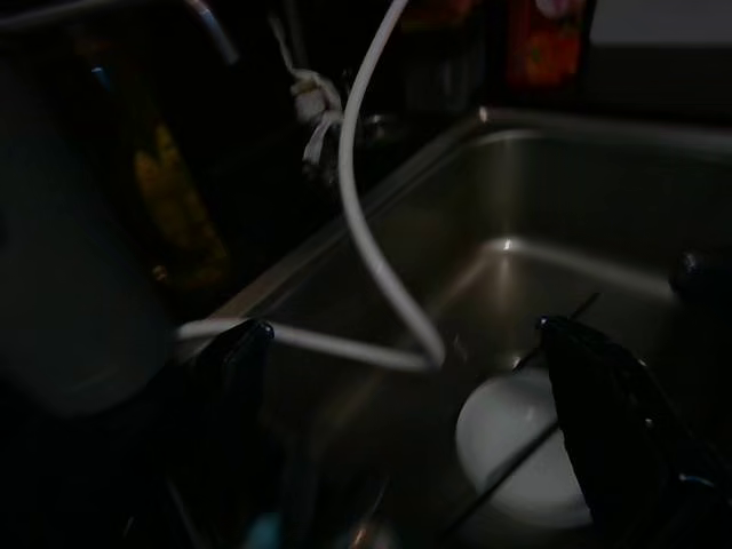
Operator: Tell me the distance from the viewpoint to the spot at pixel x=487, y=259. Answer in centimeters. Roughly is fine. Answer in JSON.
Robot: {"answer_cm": 71}
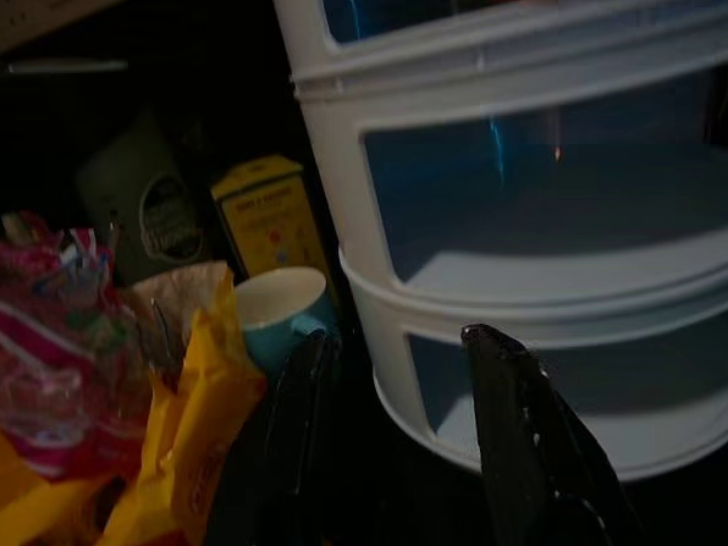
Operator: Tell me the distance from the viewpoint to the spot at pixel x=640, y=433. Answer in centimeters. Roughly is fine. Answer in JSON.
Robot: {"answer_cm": 27}
